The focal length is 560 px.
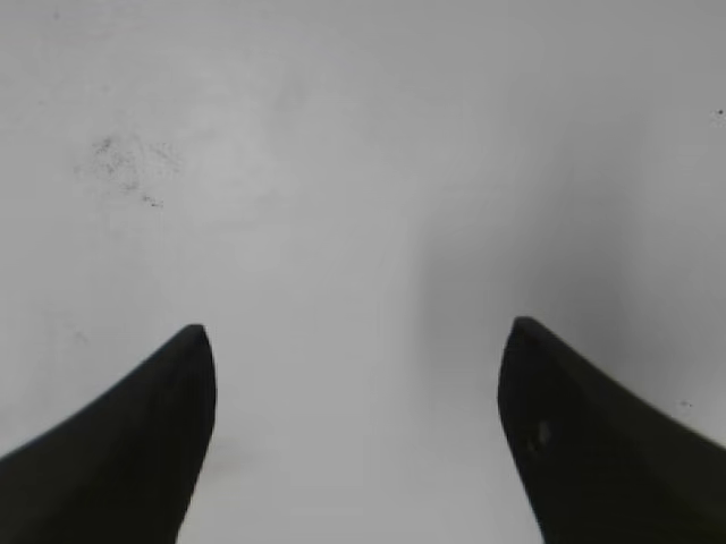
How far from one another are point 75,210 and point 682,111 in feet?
1.187

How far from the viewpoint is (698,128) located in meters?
0.327

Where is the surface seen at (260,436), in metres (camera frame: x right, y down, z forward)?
(-0.066, 0.117, 0.353)

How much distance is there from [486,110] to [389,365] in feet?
0.540

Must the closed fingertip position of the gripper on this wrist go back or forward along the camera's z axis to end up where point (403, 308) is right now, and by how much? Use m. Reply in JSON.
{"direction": "forward", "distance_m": 0.221}

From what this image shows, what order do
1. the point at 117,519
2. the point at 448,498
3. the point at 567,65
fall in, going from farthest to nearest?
the point at 448,498, the point at 567,65, the point at 117,519

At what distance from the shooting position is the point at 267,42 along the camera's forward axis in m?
0.322

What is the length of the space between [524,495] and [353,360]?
14.1 cm

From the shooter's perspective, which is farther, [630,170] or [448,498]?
[448,498]

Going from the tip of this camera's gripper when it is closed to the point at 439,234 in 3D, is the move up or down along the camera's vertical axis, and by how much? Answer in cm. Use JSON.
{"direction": "up", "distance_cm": 3.6}

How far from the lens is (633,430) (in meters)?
0.079

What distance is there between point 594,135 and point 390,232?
13.2cm

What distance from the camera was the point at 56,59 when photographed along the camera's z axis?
325 millimetres

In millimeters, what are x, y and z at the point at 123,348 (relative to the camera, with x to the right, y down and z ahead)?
(-150, 60, 346)

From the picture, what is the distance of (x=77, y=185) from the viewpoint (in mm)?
334

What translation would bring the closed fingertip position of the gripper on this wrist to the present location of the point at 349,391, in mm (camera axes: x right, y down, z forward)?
(-9, 62, 228)

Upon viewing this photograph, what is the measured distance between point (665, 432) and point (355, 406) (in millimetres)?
284

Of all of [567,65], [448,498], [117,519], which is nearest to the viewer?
[117,519]

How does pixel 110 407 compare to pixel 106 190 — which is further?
pixel 106 190

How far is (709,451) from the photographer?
0.074 metres

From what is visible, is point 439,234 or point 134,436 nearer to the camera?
point 134,436

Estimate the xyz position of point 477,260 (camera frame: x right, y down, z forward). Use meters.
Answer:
(0.068, 0.005, 0.338)

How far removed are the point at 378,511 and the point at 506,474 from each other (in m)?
0.085

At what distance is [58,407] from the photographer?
351 mm

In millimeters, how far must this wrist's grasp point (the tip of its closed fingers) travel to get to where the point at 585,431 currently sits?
49

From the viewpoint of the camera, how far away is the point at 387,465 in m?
0.355

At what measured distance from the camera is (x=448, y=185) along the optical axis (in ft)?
1.091
